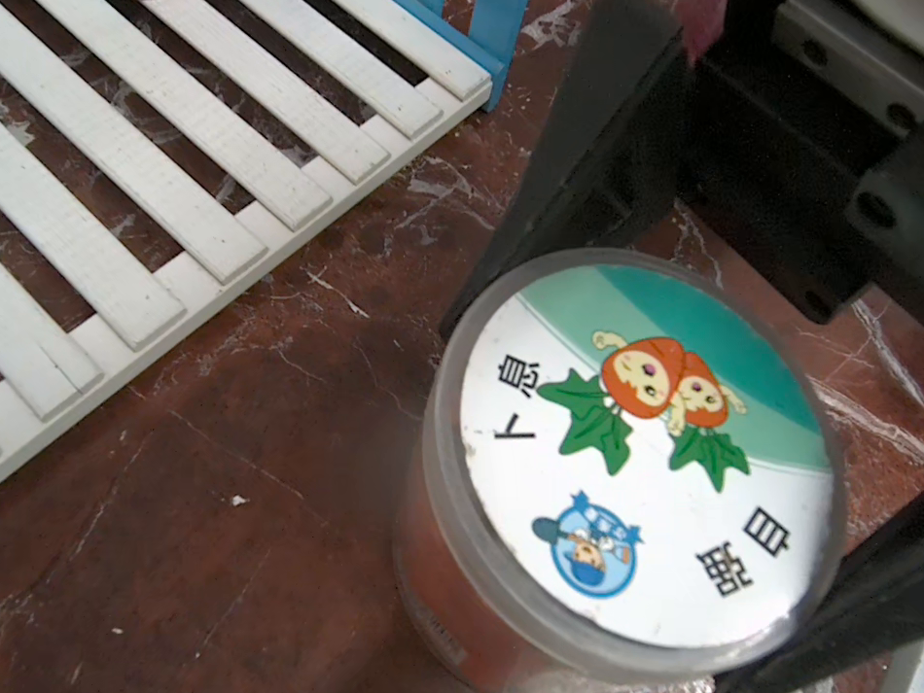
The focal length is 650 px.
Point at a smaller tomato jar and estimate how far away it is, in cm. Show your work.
Position in the image: (624, 525)
Edge pixels: (574, 251), (644, 684)
Apparent size = √((644 - 574)² + (684 - 251)²) = 439 px
Physical size ≈ 8.2 cm
Distance = focal length × physical size / apparent size = 650 × 8.2 / 439 = 12.1 cm
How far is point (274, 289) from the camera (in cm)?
23.2
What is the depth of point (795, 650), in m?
0.114
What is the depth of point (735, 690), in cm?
11.9
